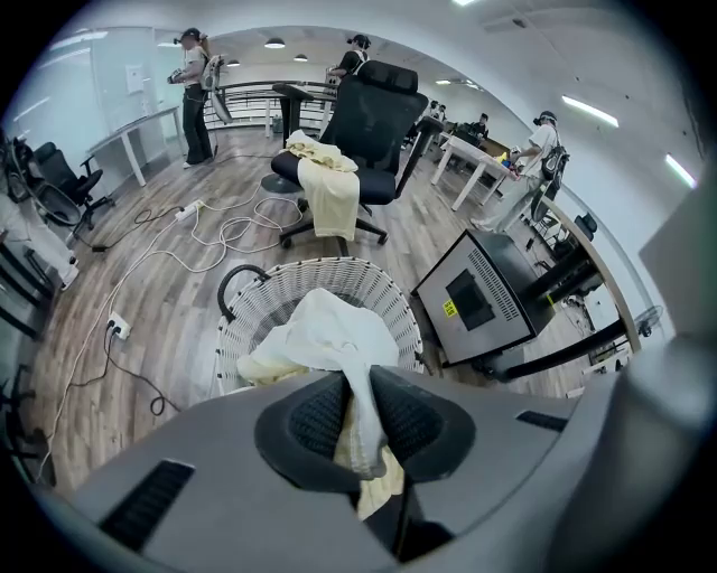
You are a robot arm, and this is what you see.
Estimate how far from the lens point 503,242 is. Reply in plain English.
About 61.7 cm from the camera.
How far does the camera sit from point 355,149? Reply in plain English.
Its depth is about 89.1 cm.
Distance of point 495,300 relative to point 503,242? Reply in plain English.
approx 33.1 cm
Which has the larger depth value, point 459,223 or point 495,300? Reply in plain English.
Point 459,223 is farther.
Estimate the distance between the camera and point 388,214. Reply in plain English.
Roughly 148.7 cm.
Compute the depth of point 427,219 in camera coordinates. Reply in plain English.
About 163.9 cm.
